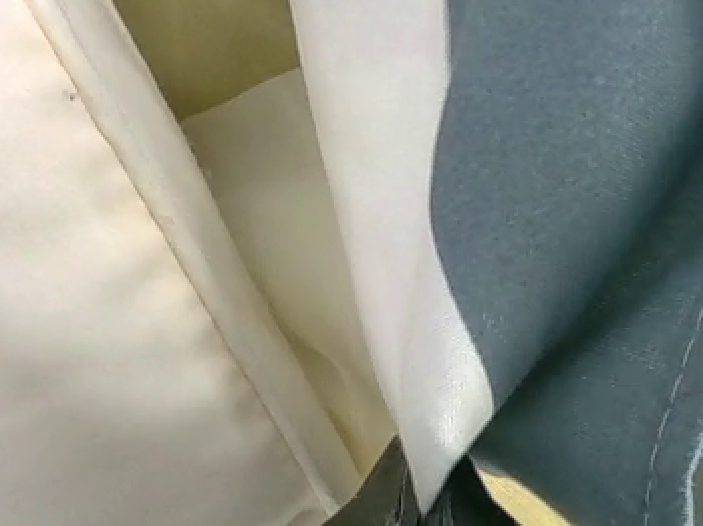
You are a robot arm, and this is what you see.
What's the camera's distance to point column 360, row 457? 15.3 centimetres
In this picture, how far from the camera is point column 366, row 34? 12.2 centimetres
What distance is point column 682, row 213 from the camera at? 11.9 centimetres
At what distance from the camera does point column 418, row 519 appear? 9.8 centimetres
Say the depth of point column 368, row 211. 12.5 centimetres
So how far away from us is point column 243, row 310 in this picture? 13.6 centimetres
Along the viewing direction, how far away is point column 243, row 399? 13.6 centimetres
